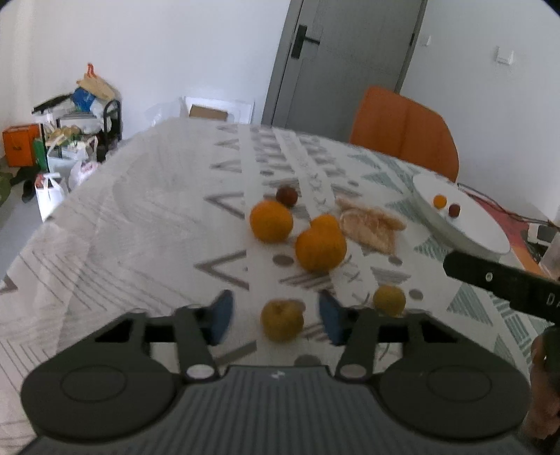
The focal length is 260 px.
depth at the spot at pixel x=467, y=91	36.1 inches
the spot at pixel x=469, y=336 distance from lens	7.6 inches
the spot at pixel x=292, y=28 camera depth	48.3 inches
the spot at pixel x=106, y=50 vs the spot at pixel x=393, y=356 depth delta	37.8 inches
